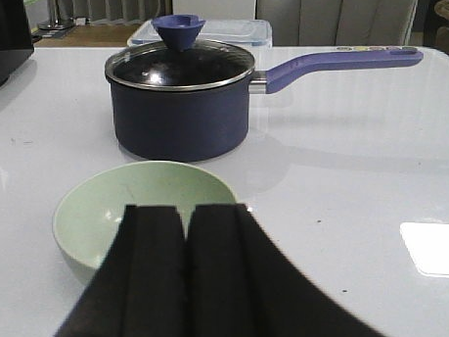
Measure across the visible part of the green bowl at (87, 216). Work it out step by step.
Actual size ≈ 12.8 cm
Edge pixels: (59, 245), (204, 169)
Size in the image = √((204 - 59)² + (245 - 169)²) = 164 px
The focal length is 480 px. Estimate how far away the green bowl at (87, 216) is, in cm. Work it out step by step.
Distance = focal length × actual size / size in the image = 480 × 12.8 / 164 = 37.5 cm
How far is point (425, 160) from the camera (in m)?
0.514
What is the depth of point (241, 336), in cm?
7.8
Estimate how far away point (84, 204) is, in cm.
39.5
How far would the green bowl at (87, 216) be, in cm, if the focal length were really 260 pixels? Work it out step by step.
Distance = focal length × actual size / size in the image = 260 × 12.8 / 164 = 20.3 cm
